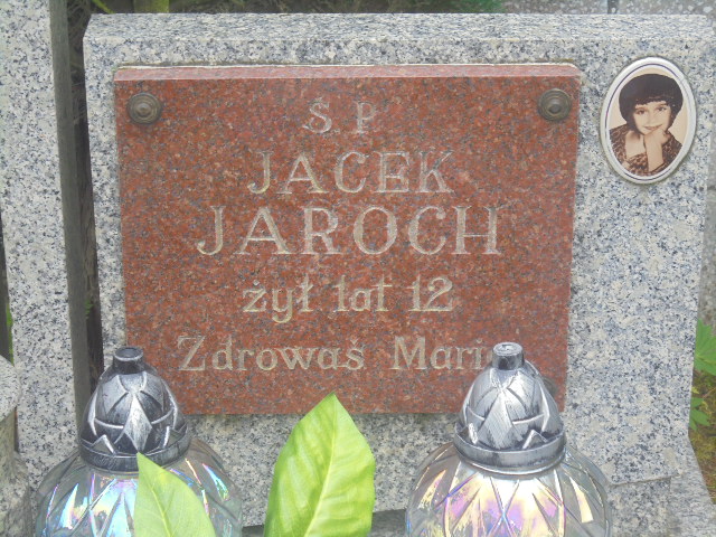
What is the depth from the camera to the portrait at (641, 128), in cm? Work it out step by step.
Opposite edges: (647, 57), (647, 184)
Physical span parallel to the image plane ≈ 11.8 cm
Apparent span = 184 - 57 = 127 px
Focal length ≈ 1940 px
Depth = focal length * physical span / apparent span = 1940 * 11.8 / 127 = 180.3 cm
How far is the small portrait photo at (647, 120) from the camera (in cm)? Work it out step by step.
Opposite edges: (647, 57), (647, 183)
Physical span parallel to the image plane ≈ 11.7 cm
Apparent span = 183 - 57 = 126 px
Depth = focal length * physical span / apparent span = 1940 * 11.7 / 126 = 180.1 cm
